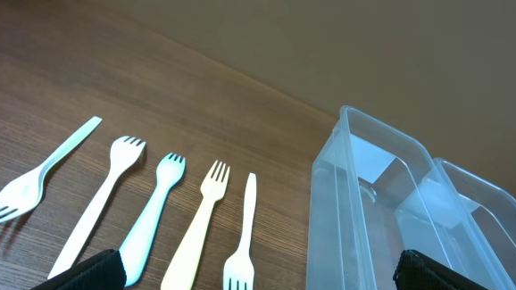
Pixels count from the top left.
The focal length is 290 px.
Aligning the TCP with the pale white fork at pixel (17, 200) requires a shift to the left.
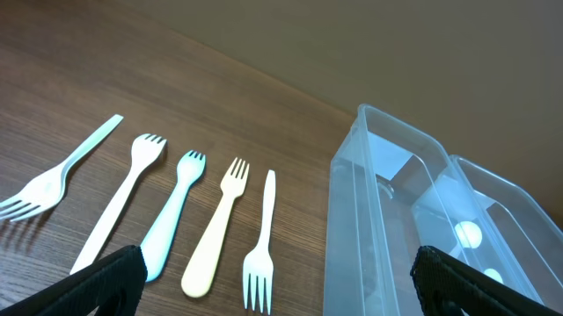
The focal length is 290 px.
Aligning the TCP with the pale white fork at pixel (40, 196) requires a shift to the left.
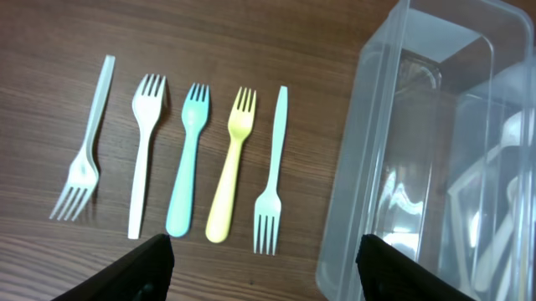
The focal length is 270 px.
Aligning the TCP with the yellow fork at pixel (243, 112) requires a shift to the left.
